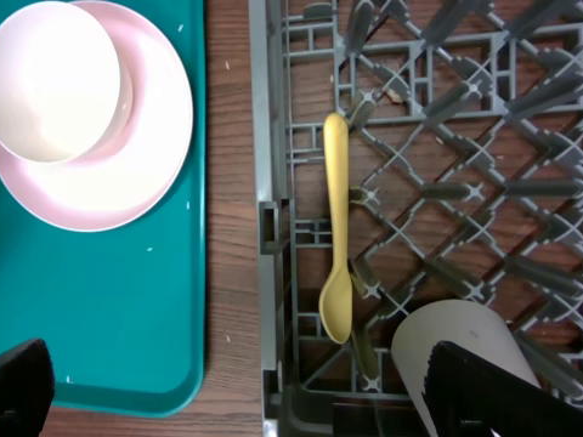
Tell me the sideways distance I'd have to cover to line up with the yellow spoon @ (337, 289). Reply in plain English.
65 mm to the right to line up with the yellow spoon.
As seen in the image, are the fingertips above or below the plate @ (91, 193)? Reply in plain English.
The fingertips appear below the plate @ (91, 193) in the image.
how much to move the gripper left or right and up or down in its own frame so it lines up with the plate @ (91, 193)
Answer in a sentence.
To center the plate @ (91, 193) on the tool axis, the gripper moves 128 mm to the left and 52 mm down.
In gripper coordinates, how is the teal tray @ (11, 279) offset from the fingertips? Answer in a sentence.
The TCP reaches the teal tray @ (11, 279) after a tool-frame translation of 214 mm to the left, 135 mm down and 235 mm forward.
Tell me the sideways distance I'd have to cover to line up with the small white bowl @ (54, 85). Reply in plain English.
161 mm to the left to line up with the small white bowl.
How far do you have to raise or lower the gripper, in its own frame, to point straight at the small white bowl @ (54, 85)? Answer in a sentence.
The up/down move of the end effector in its own frame that lines it up with the small white bowl @ (54, 85) is 34 mm up.
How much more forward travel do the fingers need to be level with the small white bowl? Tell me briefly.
282 mm from the fingertips.
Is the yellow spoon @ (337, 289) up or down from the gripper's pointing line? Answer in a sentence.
In the gripper's own frame, the vertical direction toward the yellow spoon @ (337, 289) is down.
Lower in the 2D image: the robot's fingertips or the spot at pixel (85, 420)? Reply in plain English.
In the 2D image, the spot at pixel (85, 420) appears lower than the robot's fingertips.
